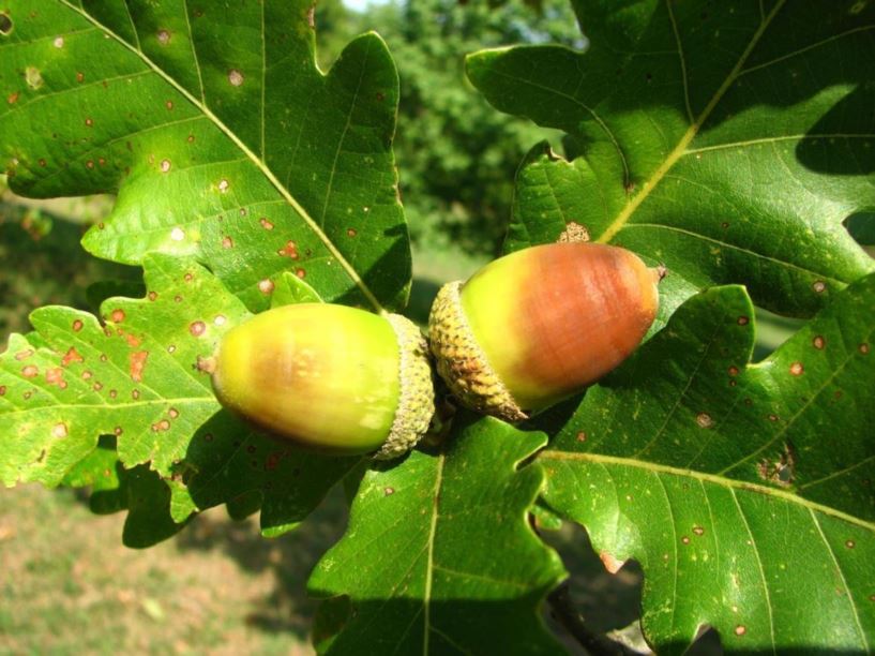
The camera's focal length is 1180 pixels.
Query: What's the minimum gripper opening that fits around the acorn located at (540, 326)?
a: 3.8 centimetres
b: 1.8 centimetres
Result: b: 1.8 centimetres
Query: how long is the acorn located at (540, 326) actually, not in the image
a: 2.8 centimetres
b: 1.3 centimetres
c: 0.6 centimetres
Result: a: 2.8 centimetres
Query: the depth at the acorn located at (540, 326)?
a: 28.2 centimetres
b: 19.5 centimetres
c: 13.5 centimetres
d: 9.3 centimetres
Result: c: 13.5 centimetres
